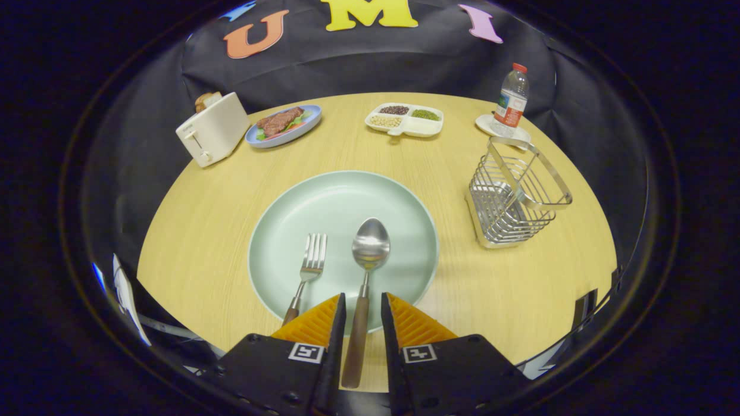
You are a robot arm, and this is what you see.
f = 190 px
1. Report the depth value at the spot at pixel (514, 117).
Maybe 274 mm.
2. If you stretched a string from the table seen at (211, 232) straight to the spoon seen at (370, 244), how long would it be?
263 mm
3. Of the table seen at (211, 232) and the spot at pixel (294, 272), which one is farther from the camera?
The table seen at (211, 232) is more distant.
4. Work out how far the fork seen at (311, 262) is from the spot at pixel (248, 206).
Somewhere around 160 mm.
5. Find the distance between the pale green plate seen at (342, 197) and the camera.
Approximately 231 mm.
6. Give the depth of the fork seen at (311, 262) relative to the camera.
184 mm.
